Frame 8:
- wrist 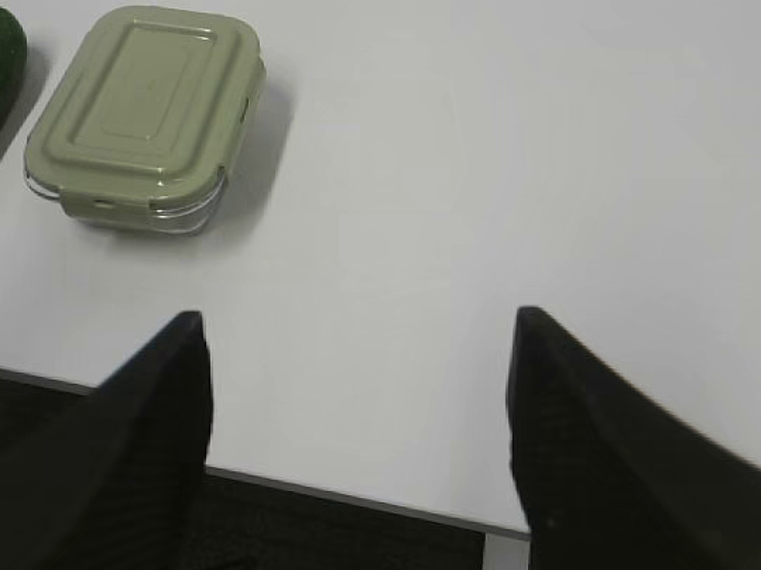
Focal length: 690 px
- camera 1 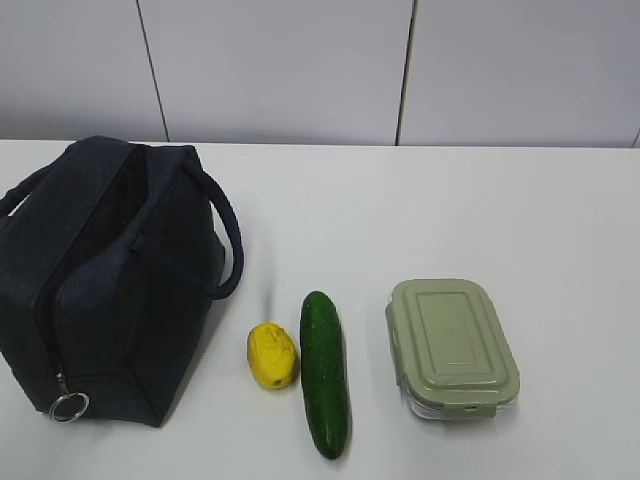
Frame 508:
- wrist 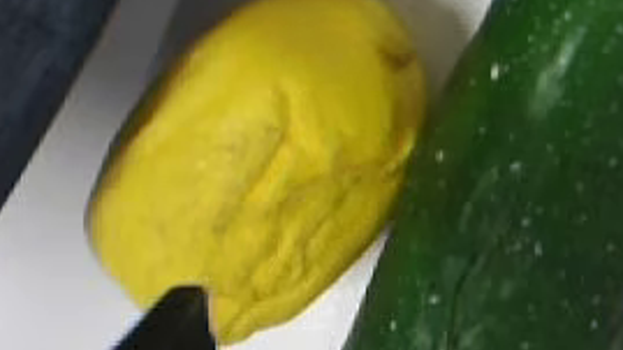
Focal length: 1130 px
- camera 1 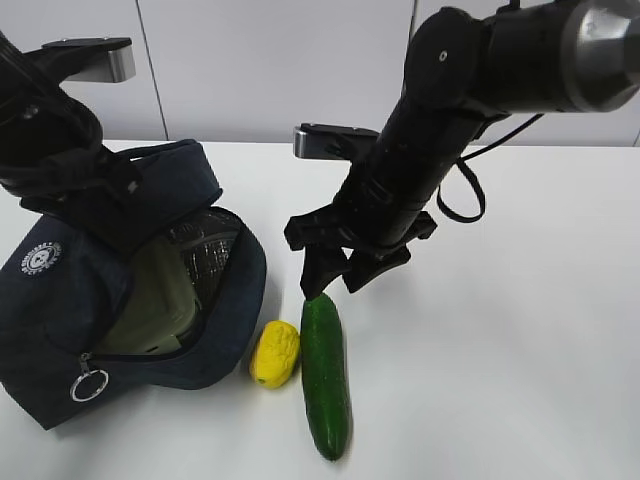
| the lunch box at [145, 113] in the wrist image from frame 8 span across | 11 centimetres. |
